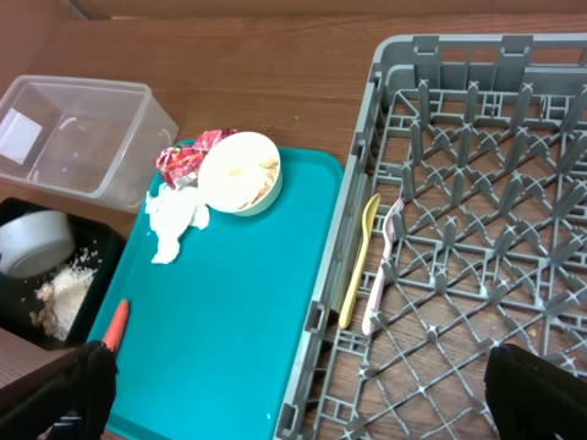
How much extra depth does point 329,38 have over point 524,269?
A. 393 millimeters
B. 223 millimeters
B.
Can you measure point 524,269 to point 431,320?
A. 271 millimeters
B. 111 millimeters
C. 173 millimeters
B.
the depth at point 290,103?
A. 611 millimeters
B. 283 millimeters
A.
Estimate how far from the lens point 466,241 is.
A. 213 millimeters
B. 445 millimeters
C. 929 millimeters
B.
Going by depth from the camera, is point 37,65 the nearer one relative to point 45,100?
A. Yes
B. No
B.
